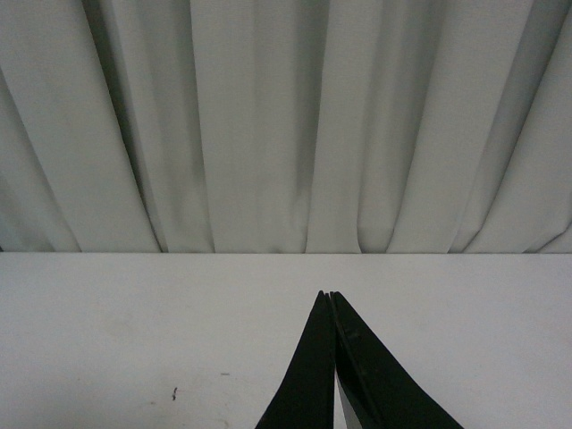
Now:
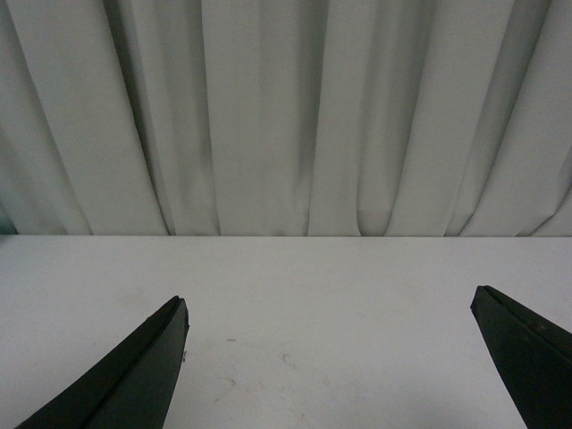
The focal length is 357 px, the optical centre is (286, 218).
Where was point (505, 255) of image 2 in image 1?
[512, 273]
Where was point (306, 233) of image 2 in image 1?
[304, 250]
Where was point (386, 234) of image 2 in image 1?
[388, 251]
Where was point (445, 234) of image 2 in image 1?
[449, 251]
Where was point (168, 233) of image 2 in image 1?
[160, 250]
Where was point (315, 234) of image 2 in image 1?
[314, 251]
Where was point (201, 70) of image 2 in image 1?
[192, 82]
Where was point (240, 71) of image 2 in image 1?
[234, 85]
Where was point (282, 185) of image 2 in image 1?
[279, 202]
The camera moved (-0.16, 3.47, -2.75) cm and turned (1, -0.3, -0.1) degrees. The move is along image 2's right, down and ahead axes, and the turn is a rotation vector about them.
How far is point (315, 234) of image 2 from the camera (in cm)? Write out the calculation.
Match in image 1: (314, 251)
Lens distortion: small
With the camera's turn undone = (314, 251) rotated by (-1, 0.3, 0.1) degrees = (316, 257)
Shift in y = 257 − 234 = 23 px
Pixels from centre = 257 − 218 = 39 px
Depth = (focal length × move down − pixels from centre × move ahead) ÷ shift = (357 × 3.47 − 39 × (-2.75)) ÷ 23 = (1238.79 − (-107.25)) ÷ 23 = 1346.04 ÷ 23 = 58.5 cm
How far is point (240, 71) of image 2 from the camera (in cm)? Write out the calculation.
Match in image 1: (234, 85)
Lens distortion: small
With the camera's turn undone = (234, 85) rotated by (-1, 0.3, 0.1) degrees = (236, 92)
Shift in y = 92 − 71 = 21 px
Pixels from centre = 92 − 218 = -126 px
Depth = (focal length × move down − pixels from centre × move ahead) ÷ shift = (357 × 3.47 − (-126) × (-2.75)) ÷ 21 = (1238.79 − 346.5) ÷ 21 = 892.29 ÷ 21 = 42.5 cm
